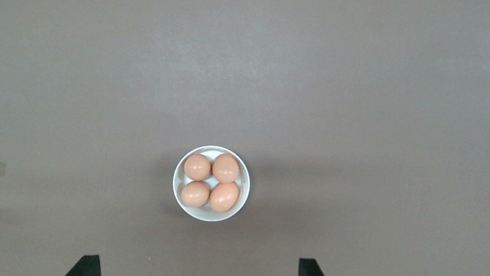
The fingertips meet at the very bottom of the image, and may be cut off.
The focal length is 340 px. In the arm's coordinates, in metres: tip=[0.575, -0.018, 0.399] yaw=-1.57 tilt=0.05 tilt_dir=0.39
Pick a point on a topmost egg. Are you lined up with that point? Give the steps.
Topmost egg: pixel (225, 164)
Going straight down, the gripper lands at: (219, 165)
Gap right in the picture ≈ 0.009 m
Gap up in the picture ≈ 0.000 m
Picture right, in the arm's axes = (cos(yaw), sin(yaw)) = (cos(-1.57), sin(-1.57)) = (0.001, -1.000)
Picture up, in the arm's axes = (-sin(yaw), cos(yaw)) = (1.000, 0.001)
Move = gap right × picture right + gap up × picture up = 0.009 × (0.001, -1.000) + 0.000 × (1.000, 0.001) = (0.000, -0.009) m
Goal = tip + move = (0.575, -0.018) + (0.000, -0.009) = (0.575, -0.027) m
Length of the move = √(0.000² + (-0.009)²) = 0.009 m
Lined up (within 0.02 m)? 0.009 < 0.02, so yes
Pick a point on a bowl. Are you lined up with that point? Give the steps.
Bowl: pixel (211, 151)
Going straight down, the gripper lands at: (219, 165)
Gap right in the picture ≈ -0.014 m
Gap up in the picture ≈ 0.017 m
Picture right, in the arm's axes = (cos(yaw), sin(yaw)) = (cos(-1.57), sin(-1.57)) = (0.001, -1.000)
Picture up, in the arm's axes = (-sin(yaw), cos(yaw)) = (1.000, 0.001)
Move = gap right × picture right + gap up × picture up = -0.014 × (0.001, -1.000) + 0.017 × (1.000, 0.001) = (0.017, 0.014) m
Goal = tip + move = (0.575, -0.018) + (0.017, 0.014) = (0.592, -0.004) m
Length of the move = √(0.017² + 0.014²) = 0.022 m
Lined up (within 0.02 m)? 0.022 ≥ 0.02, so no
